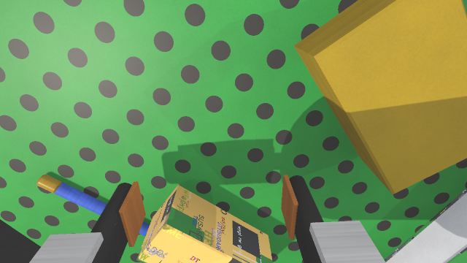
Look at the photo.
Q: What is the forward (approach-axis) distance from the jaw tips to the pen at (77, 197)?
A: Roughly 1.9 centimeters.
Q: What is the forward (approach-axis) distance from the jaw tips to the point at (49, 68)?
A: Roughly 2.8 centimeters.
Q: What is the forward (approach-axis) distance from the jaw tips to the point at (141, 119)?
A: Roughly 2.6 centimeters.
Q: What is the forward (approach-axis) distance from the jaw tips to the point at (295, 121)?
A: Roughly 2.4 centimeters.
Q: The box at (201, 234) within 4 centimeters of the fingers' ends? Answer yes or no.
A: yes
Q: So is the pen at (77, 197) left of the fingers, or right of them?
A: Easy: left.
